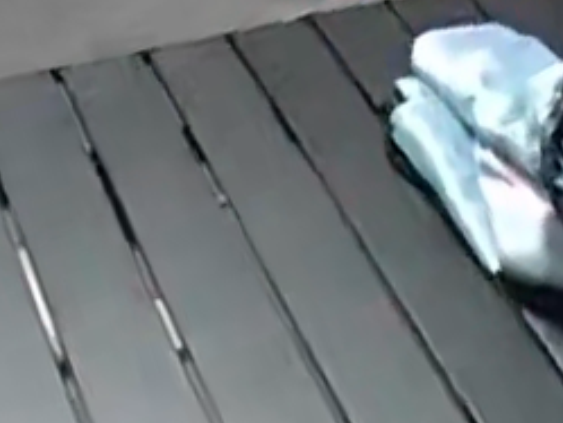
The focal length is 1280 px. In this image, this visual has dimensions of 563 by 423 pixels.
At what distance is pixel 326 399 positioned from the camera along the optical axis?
0.642 meters

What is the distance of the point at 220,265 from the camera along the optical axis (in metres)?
0.706

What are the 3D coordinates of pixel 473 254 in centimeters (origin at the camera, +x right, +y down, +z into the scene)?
(10.6, 2.4, 69.9)

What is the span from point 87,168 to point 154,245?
0.249 feet

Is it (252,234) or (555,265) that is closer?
(555,265)

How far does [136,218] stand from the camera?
0.725 metres

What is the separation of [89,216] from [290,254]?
0.115m

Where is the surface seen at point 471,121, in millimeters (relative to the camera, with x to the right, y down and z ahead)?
(109, -52, 730)

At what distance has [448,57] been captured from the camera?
0.774 m

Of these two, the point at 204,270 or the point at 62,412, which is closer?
the point at 62,412

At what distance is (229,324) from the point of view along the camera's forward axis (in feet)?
2.216

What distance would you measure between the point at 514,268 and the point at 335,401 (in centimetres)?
12.3

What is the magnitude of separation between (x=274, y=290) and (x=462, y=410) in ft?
0.413

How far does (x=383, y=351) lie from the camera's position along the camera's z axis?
665mm

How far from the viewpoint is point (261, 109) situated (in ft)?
2.656

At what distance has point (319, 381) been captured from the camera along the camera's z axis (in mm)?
651

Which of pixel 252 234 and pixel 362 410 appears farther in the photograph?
pixel 252 234

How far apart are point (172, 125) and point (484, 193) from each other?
0.201 metres

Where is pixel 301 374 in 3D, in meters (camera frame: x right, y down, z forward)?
(0.010, 0.083, 0.652)

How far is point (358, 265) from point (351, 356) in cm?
6.7

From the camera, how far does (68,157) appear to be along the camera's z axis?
2.496 feet

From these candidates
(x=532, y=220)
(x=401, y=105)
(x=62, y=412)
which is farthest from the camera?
(x=401, y=105)

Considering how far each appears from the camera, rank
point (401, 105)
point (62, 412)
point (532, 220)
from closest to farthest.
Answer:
point (62, 412) < point (532, 220) < point (401, 105)
